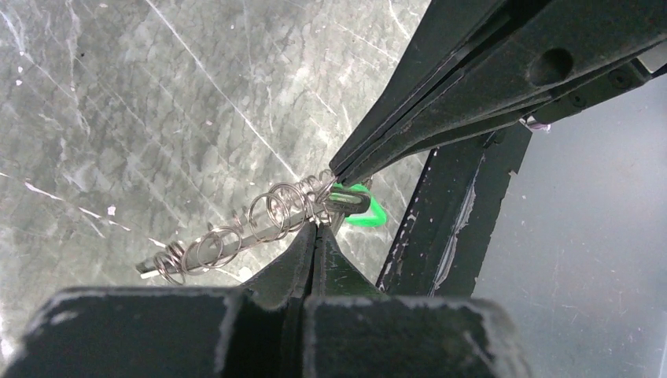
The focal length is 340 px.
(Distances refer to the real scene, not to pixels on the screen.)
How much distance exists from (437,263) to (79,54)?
40.1cm

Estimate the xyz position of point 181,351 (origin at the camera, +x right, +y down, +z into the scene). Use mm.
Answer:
(-14, 15, 31)

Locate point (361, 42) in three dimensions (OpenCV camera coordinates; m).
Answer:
(0.032, -0.165, 0.377)

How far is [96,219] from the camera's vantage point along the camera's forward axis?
0.913 ft

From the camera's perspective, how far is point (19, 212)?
0.261 metres

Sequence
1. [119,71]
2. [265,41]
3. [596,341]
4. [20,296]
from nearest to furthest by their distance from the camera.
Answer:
[20,296] → [119,71] → [265,41] → [596,341]

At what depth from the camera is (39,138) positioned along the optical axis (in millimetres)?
269

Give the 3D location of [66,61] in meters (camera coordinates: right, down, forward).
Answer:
(-0.222, -0.108, 0.279)

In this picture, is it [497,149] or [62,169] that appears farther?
[497,149]

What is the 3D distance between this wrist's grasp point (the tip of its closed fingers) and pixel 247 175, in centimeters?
19.3

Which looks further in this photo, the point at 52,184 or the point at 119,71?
the point at 119,71

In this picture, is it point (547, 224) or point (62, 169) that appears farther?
point (547, 224)

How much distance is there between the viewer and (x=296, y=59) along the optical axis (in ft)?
1.148

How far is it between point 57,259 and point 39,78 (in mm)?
147

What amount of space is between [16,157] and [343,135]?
10.97 inches

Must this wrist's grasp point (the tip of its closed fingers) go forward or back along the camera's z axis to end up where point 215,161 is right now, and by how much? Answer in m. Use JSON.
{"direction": "forward", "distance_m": 0.165}

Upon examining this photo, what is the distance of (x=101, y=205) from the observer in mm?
280

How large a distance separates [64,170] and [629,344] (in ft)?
2.402

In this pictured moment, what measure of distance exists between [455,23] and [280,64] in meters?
0.282

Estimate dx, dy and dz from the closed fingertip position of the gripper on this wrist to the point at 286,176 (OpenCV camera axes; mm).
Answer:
(-39, -32, 188)

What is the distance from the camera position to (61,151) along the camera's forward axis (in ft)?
0.897

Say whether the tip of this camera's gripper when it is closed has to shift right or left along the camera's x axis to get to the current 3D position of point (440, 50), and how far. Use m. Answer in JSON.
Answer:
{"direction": "right", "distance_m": 0.035}

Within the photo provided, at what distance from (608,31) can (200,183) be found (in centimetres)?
29.9

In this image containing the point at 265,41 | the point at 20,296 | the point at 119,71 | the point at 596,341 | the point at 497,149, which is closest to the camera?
the point at 20,296

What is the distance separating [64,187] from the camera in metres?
0.272

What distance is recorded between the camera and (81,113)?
280 millimetres

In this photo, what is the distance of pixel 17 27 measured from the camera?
0.886ft
